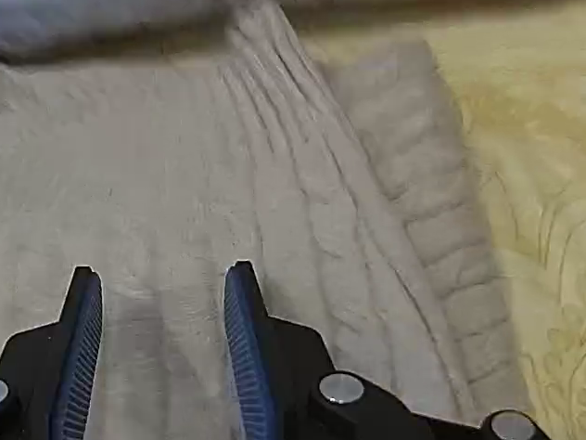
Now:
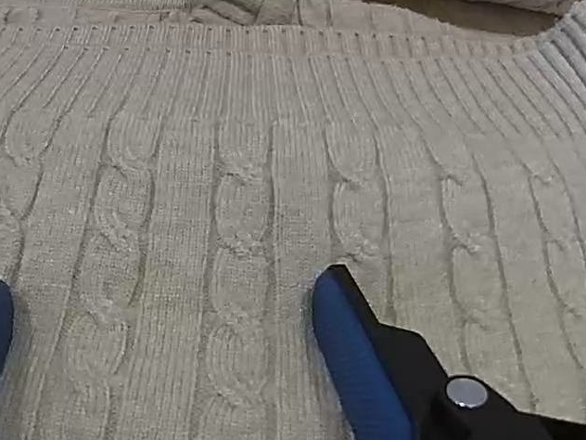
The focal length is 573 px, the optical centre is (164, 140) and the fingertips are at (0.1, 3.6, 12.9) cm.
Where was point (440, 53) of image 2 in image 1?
[123, 105]
